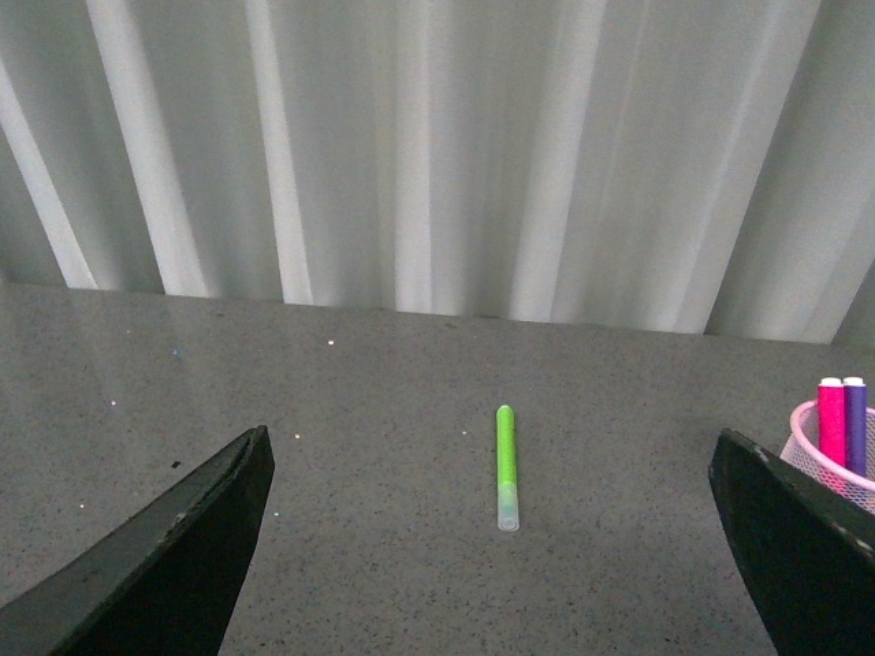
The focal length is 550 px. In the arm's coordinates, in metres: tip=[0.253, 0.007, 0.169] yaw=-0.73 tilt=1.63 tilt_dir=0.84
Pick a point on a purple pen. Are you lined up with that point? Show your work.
Purple pen: pixel (855, 388)
Spot straight below the gripper: below the image
Offset right in the image ≈ 0.295 m
Offset up in the image ≈ 0.245 m
Image right, in the arm's axes = (cos(yaw), sin(yaw)) = (cos(-0.73), sin(-0.73)) = (0.745, -0.667)
Image up, in the arm's axes = (-sin(yaw), cos(yaw)) = (0.667, 0.745)
Move = offset right * image right + offset up * image up = 0.295 * (0.745, -0.667) + 0.245 * (0.667, 0.745) = (0.383, -0.014) m
New position = tip + move = (0.253, 0.007) + (0.383, -0.014) = (0.636, -0.007) m
Distance to move = sqrt(0.383^2 + (-0.014)^2) = 0.383 m
Lined up (within 0.02 m)? 0.383 >= 0.02, so no
